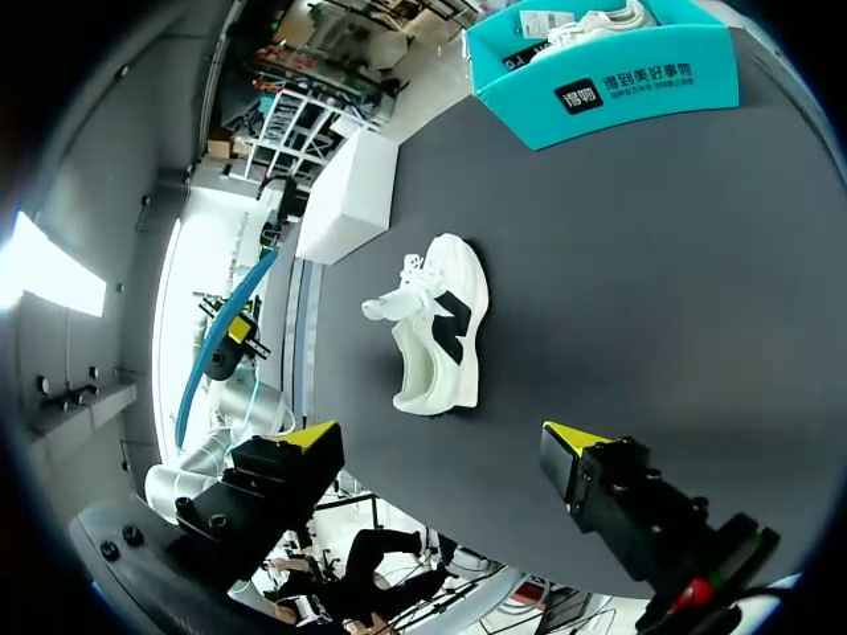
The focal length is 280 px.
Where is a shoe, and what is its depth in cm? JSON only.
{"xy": [437, 307], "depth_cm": 39.7}
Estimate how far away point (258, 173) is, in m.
3.575
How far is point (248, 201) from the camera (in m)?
3.465
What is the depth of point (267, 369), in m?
1.803
